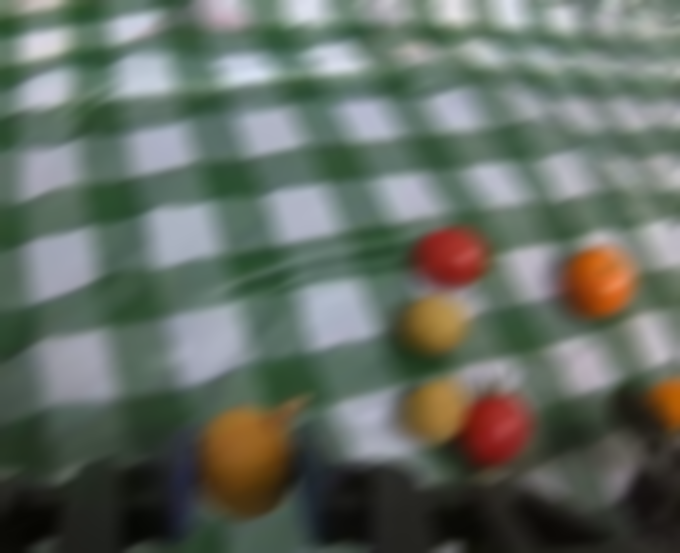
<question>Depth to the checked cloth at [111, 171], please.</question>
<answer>Roughly 27 centimetres.</answer>
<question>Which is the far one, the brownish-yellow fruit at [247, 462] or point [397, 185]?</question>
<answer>It would be point [397, 185].</answer>
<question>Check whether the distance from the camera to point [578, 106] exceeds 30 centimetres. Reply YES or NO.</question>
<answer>YES.</answer>
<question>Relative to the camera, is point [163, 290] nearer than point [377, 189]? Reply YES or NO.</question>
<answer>YES.</answer>
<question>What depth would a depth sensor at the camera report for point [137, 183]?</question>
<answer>I'd say 27 centimetres.</answer>
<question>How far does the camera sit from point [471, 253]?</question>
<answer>Maybe 28 centimetres.</answer>
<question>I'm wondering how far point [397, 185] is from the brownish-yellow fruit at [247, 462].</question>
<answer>Roughly 21 centimetres in a straight line.</answer>
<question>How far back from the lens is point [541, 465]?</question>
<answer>25 centimetres or so.</answer>
